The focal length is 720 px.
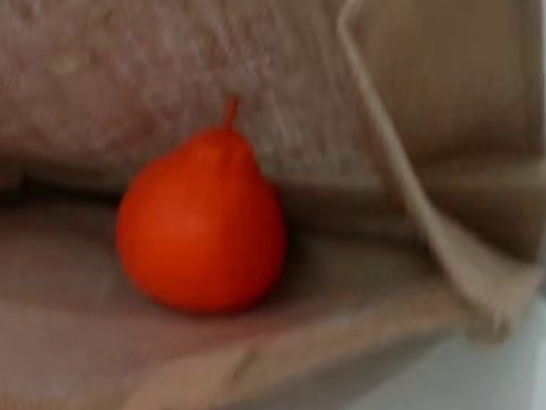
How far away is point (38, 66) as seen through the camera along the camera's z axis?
0.30 metres

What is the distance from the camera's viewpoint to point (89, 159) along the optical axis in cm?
35.7

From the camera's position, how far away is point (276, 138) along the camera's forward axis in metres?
0.34

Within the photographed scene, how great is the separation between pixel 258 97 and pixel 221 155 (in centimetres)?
3.1

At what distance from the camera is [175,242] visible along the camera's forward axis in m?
0.31

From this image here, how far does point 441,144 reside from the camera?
31.4 cm

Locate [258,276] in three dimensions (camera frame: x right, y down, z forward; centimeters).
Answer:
(-0.6, 3.2, 32.0)

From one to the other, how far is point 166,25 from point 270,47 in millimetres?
43

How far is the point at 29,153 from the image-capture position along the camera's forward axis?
13.89 inches

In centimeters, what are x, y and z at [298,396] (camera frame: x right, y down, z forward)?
(1.0, 7.8, 29.4)

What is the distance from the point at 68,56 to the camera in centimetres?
30.1

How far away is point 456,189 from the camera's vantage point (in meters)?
0.33

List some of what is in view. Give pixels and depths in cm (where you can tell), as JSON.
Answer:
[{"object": "light handle strap", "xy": [394, 148]}, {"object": "bag", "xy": [72, 41], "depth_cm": 29.5}]

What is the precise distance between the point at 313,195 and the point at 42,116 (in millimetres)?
133

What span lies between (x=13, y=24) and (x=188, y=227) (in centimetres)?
10.4
